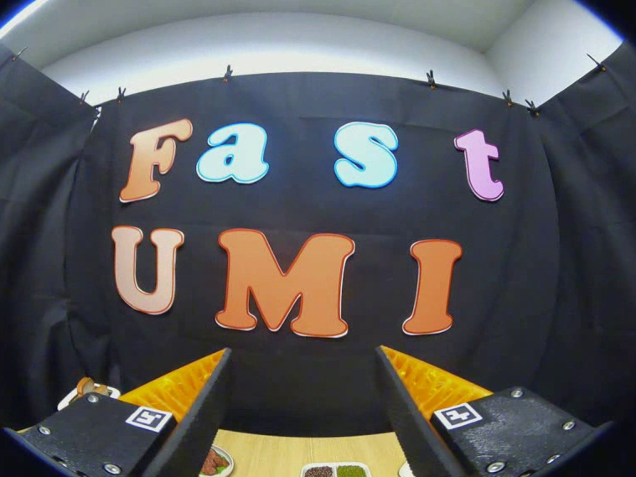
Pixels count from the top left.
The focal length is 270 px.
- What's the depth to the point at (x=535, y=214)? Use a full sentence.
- Measured from the camera, the point at (x=535, y=214) is 71.4 cm away.
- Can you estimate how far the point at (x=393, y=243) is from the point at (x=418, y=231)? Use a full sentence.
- The Euclidean distance from the point at (x=418, y=231) to the point at (x=393, y=243) measures 8.1 cm.
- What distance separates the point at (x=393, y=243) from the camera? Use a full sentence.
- The point at (x=393, y=243) is at a depth of 69.1 cm.
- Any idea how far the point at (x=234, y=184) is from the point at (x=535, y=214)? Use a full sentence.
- Between the point at (x=234, y=184) and the point at (x=535, y=214), the distance is 97.8 cm.
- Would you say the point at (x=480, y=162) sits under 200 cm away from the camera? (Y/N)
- Y
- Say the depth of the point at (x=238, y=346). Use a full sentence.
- The camera's distance to the point at (x=238, y=346) comes out to 67.0 cm.
